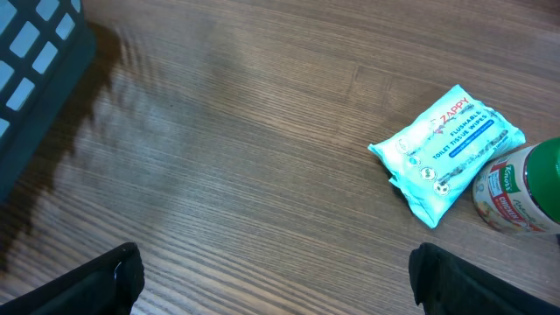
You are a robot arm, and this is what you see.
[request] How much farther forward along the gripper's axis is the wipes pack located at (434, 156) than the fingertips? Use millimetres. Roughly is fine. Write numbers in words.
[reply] one hundred forty-six millimetres
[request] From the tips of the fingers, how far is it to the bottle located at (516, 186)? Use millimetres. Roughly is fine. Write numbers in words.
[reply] two hundred six millimetres
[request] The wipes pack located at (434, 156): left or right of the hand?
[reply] right
